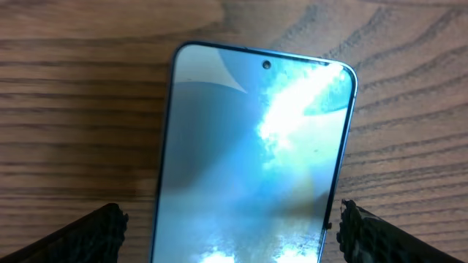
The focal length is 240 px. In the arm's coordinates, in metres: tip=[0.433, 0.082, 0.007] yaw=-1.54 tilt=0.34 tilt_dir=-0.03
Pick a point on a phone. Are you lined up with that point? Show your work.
Phone: pixel (260, 103)
Going straight down, the gripper lands at: (232, 208)
Error right in the image ≈ 0.011 m
Error up in the image ≈ 0.045 m
Image right, in the arm's axes = (cos(yaw), sin(yaw)) = (cos(-1.54), sin(-1.54)) = (0.031, -1.000)
Image up, in the arm's axes = (-sin(yaw), cos(yaw)) = (1.000, 0.031)
Move = error right · image right + error up · image up = 0.011 · (0.031, -1.000) + 0.045 · (1.000, 0.031) = (0.045, -0.010) m
Target = tip + move = (0.433, 0.082) + (0.045, -0.010) = (0.478, 0.072) m
Length of the move = √(0.045² + (-0.010)²) = 0.046 m
Lined up (within 0.02 m)? 0.046 ≥ 0.02, so no
